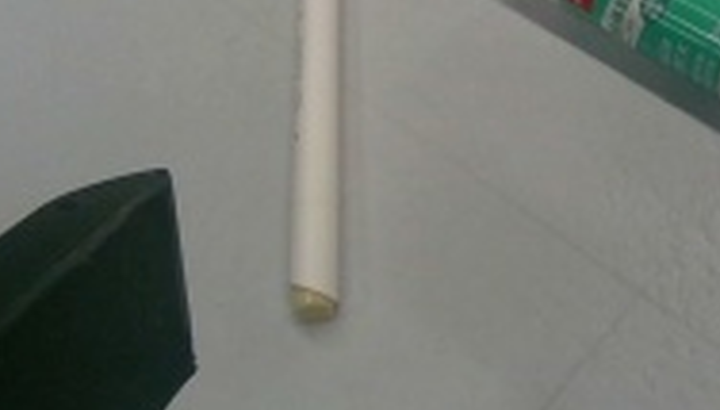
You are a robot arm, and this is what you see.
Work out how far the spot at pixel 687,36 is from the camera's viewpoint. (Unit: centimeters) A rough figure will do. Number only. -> 20
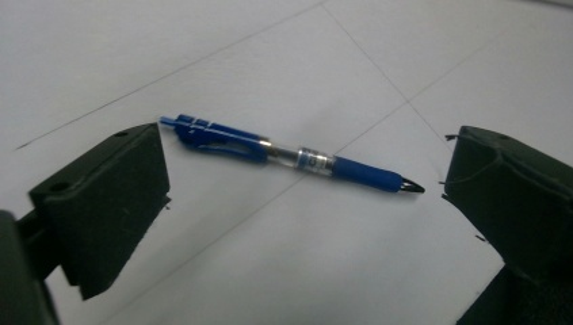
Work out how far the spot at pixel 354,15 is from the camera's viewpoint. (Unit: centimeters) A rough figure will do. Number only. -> 21
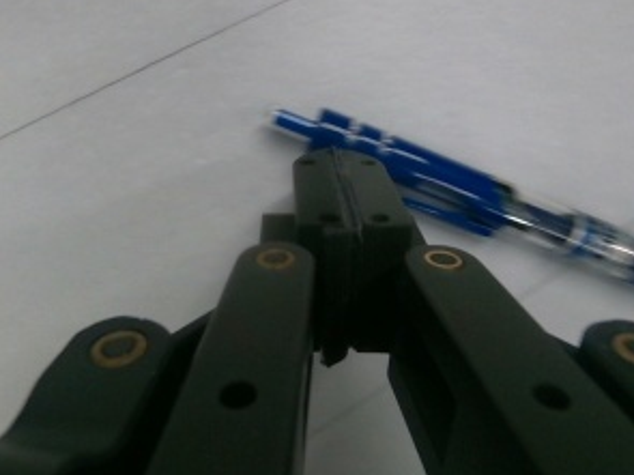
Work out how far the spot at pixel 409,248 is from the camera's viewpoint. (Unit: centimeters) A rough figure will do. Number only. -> 8
